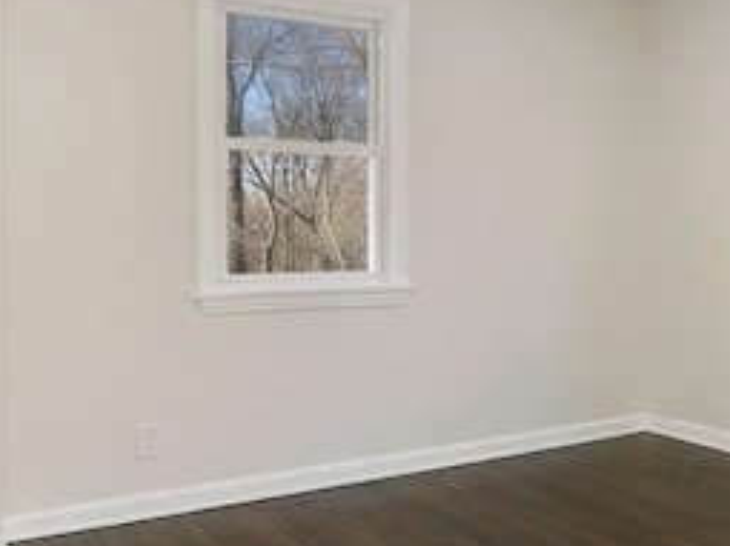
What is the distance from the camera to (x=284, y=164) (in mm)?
4416

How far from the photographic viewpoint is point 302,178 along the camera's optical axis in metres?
4.47

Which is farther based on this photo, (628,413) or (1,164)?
(628,413)

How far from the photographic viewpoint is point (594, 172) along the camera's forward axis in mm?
5150

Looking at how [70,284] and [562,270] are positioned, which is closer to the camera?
[70,284]

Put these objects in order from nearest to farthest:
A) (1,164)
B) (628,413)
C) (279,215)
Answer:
(1,164) < (279,215) < (628,413)

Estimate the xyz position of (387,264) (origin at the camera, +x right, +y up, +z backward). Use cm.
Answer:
(13, 5, -463)

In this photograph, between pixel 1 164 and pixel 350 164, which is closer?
pixel 1 164

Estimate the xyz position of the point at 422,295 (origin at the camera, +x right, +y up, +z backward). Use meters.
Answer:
(0.31, -0.11, -4.68)

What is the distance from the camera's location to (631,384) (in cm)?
533

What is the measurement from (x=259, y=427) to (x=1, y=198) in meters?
1.47

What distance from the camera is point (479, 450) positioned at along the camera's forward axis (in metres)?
4.85

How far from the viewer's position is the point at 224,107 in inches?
167

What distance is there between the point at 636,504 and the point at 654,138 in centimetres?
227

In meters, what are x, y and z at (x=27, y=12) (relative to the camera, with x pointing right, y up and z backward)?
(-1.31, 1.04, -3.83)

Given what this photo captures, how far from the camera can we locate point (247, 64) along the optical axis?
432cm

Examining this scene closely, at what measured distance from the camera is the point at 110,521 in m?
4.04

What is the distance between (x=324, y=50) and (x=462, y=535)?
2.35 m

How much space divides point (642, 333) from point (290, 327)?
222cm

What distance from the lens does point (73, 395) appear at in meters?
3.98

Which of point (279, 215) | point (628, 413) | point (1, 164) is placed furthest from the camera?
point (628, 413)

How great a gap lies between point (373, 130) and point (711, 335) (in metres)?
2.17

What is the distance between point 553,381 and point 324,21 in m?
2.30
